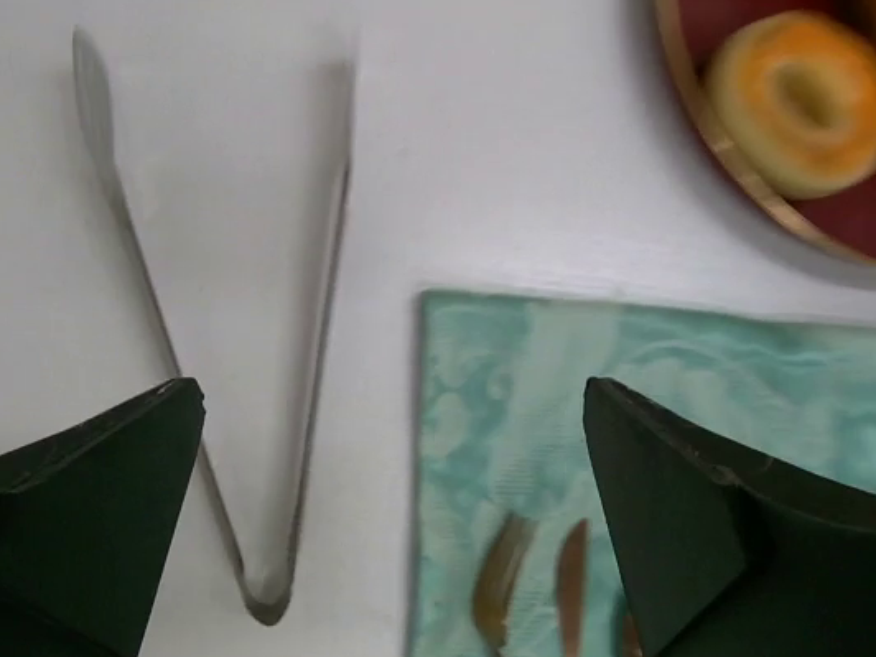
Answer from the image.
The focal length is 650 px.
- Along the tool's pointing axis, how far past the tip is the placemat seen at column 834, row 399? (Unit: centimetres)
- 9.9cm
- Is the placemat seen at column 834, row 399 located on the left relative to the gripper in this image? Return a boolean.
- false
